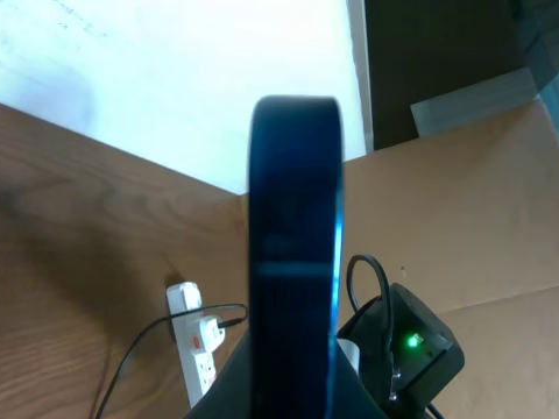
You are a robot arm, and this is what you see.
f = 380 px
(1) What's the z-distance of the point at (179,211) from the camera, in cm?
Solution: ~69.1cm
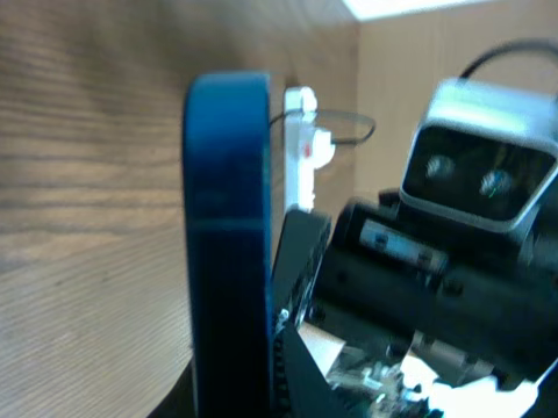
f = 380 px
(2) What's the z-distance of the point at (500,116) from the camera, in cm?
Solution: ~12.0cm
